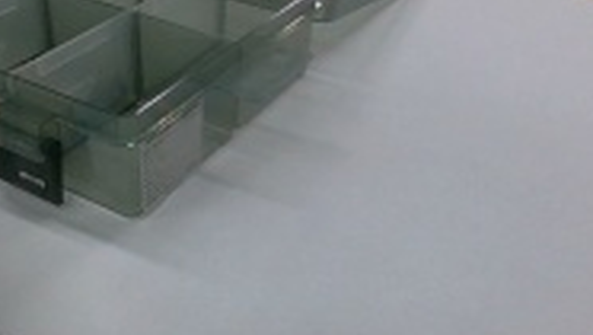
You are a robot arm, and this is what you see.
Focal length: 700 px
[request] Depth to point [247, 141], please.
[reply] 0.267 m.
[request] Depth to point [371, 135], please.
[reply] 0.277 m.
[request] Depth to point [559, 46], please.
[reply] 0.357 m.
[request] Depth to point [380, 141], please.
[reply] 0.274 m.
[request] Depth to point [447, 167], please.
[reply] 0.263 m.
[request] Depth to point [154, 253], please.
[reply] 0.213 m.
